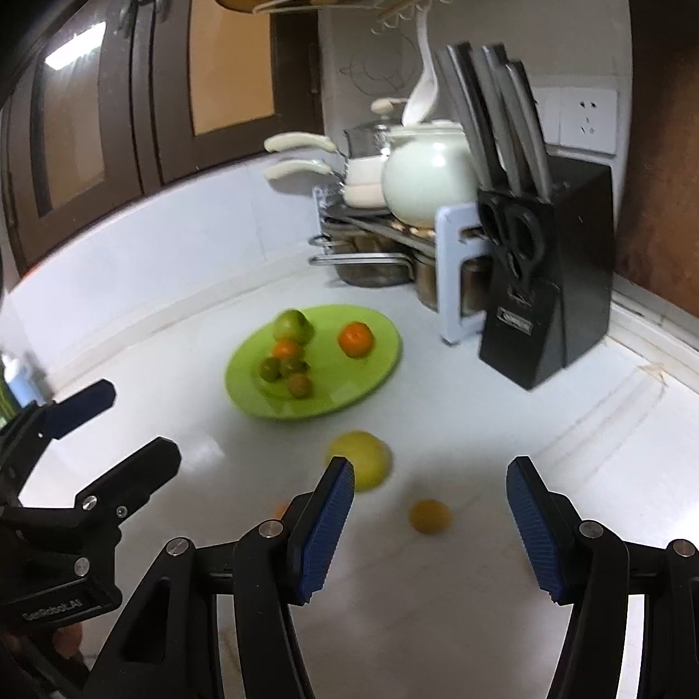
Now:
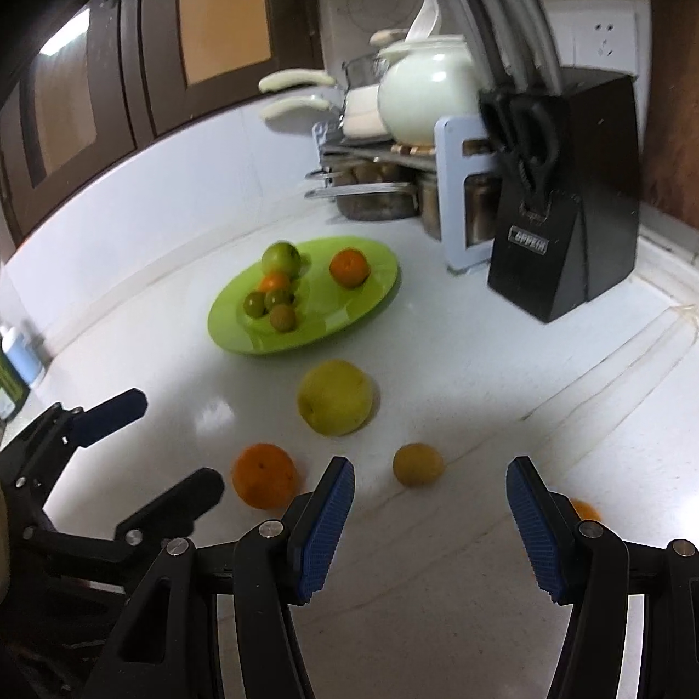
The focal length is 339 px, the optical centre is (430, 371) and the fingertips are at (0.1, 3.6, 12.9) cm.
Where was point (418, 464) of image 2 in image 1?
[428, 515]
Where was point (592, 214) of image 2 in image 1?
[570, 296]
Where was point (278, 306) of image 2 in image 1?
[296, 375]
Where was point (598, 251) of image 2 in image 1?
[575, 322]
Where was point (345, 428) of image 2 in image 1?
[362, 487]
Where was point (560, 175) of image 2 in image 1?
[544, 268]
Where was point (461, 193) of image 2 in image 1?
[457, 275]
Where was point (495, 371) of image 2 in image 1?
[490, 432]
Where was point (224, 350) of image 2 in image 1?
[245, 412]
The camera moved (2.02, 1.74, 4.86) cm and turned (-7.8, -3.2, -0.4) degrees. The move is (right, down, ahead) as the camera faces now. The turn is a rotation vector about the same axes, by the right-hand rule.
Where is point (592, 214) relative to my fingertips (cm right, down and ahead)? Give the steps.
Match in image 1: (570, 296)
Lens distortion: too large to triangulate
Depth ≈ 22.6 cm
Right of the camera ≈ 12.8 cm
Down from the camera ≈ -12.5 cm
Offset = (right, down, depth) - fingertips = (12.8, -12.5, 22.6) - (0.1, 3.6, 12.9) = (12.7, -16.1, 9.7) cm
If I closed now, would that point be between the fingertips? no
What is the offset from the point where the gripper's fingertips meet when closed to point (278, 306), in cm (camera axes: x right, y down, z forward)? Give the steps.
Match in image 1: (296, 375)
Lens distortion: too large to triangulate
Depth ≈ 29.3 cm
Right of the camera ≈ -14.4 cm
Down from the camera ≈ -6.1 cm
Offset = (right, down, depth) - fingertips = (-14.4, -6.1, 29.3) - (0.1, 3.6, 12.9) = (-14.5, -9.7, 16.4) cm
If I closed now, would that point be between the fingertips? no
